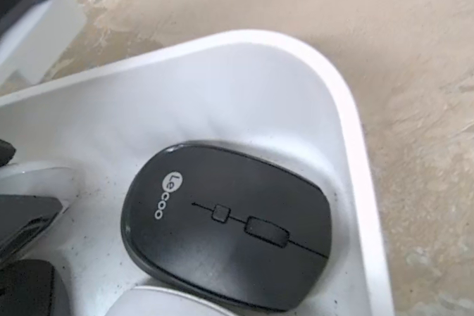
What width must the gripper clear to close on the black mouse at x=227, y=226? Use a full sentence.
The black mouse at x=227, y=226 is approximately 5.8 cm in width.

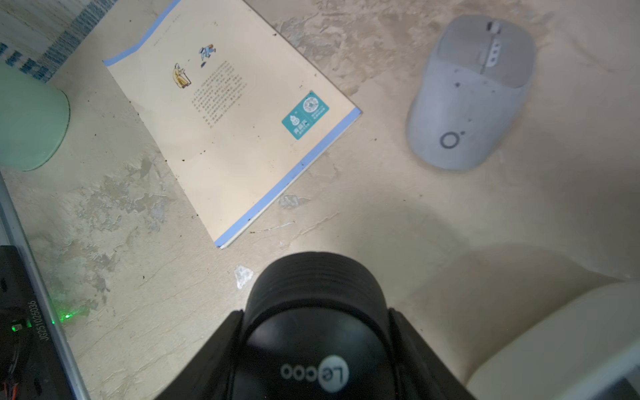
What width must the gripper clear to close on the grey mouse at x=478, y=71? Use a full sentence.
The grey mouse at x=478, y=71 is approximately 6.2 cm in width.

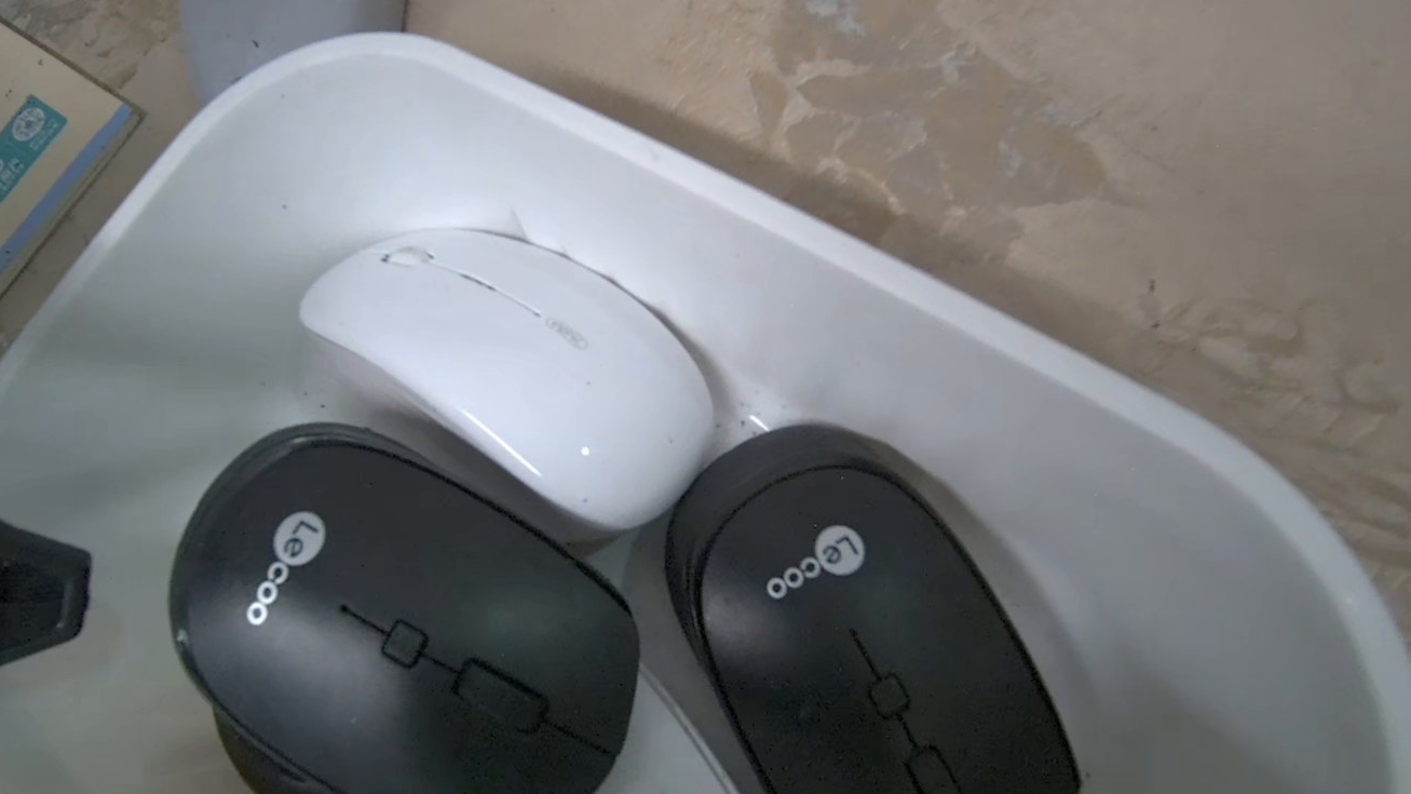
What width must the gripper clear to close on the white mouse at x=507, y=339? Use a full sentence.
The white mouse at x=507, y=339 is approximately 5.0 cm in width.

